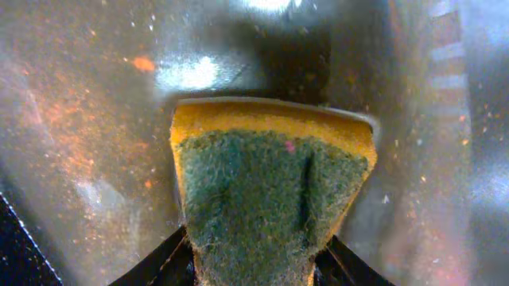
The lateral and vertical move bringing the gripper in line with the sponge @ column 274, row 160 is 0.2 in to the right and 1.5 in up.
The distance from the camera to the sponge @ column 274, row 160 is 2.6 in.
